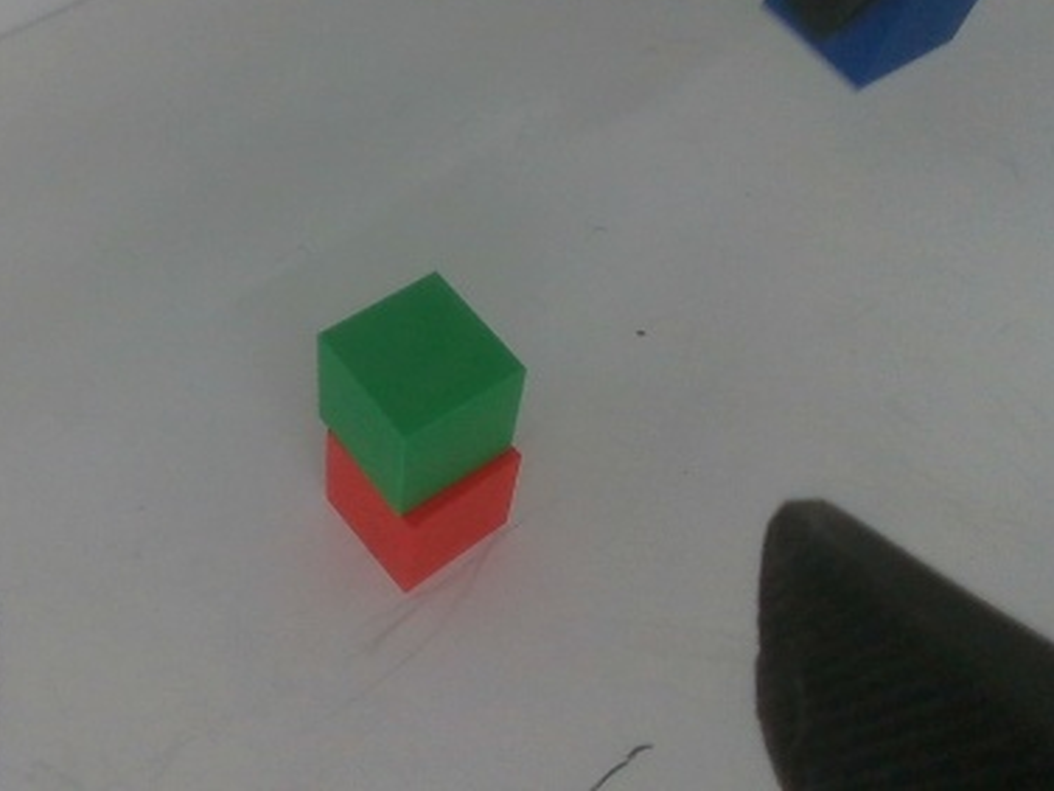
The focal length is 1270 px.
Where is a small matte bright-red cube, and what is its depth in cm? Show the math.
Pixel: (419, 539)
Opposite edges: (338, 509), (502, 524)
Span in the image = √((502 − 338)² + (524 − 509)²) = 165 px
Physical span ≈ 6.3 cm
Depth = focal length × physical span ÷ span in the image = 1270 × 6.3 ÷ 165 = 48.5 cm
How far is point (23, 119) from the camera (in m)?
0.65
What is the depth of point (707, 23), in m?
0.67
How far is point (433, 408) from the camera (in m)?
0.40
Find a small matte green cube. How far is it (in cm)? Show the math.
Pixel: (419, 374)
Opposite edges: (366, 309), (474, 470)
Span in the image = √((474 − 366)² + (470 − 309)²) = 194 px
Physical span ≈ 6.8 cm
Depth = focal length × physical span ÷ span in the image = 1270 × 6.8 ÷ 194 = 44.5 cm
